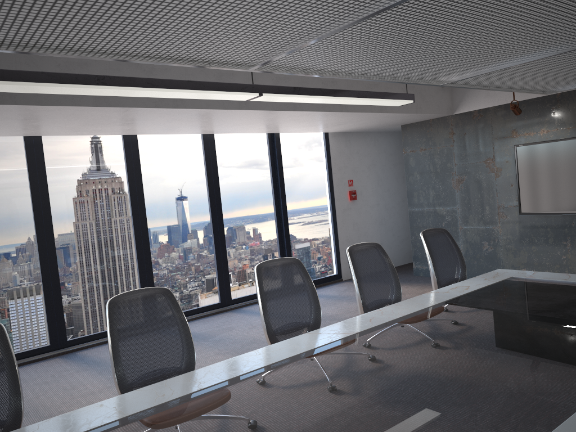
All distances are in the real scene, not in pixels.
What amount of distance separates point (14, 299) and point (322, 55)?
191 inches

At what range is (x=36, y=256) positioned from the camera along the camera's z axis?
228 inches

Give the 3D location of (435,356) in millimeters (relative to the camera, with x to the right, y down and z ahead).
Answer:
(749, 717, 2539)

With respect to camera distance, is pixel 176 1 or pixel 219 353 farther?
pixel 219 353

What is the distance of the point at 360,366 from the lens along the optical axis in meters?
2.51

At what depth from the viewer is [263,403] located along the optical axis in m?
2.19

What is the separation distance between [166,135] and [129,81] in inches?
135

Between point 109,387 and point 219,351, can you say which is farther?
point 219,351

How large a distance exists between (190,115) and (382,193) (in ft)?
16.2

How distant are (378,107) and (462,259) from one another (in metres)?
2.62

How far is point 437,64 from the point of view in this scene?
116 inches

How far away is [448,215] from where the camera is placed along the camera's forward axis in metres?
7.79

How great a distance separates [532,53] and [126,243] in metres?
5.13

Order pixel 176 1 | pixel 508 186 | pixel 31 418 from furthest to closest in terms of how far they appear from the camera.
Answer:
1. pixel 508 186
2. pixel 31 418
3. pixel 176 1

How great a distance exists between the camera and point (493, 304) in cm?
342

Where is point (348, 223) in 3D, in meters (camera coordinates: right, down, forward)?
(1.06, 0.12, 8.74)

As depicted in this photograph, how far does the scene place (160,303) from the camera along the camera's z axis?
116 inches

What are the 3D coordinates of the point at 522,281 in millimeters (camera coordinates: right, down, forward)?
(1883, 526, 4001)

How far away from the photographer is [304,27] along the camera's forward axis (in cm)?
203

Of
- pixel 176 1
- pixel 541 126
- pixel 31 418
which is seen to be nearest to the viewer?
pixel 176 1

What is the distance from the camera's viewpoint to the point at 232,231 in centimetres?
740

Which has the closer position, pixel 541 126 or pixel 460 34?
pixel 460 34

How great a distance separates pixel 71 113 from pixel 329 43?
310 cm
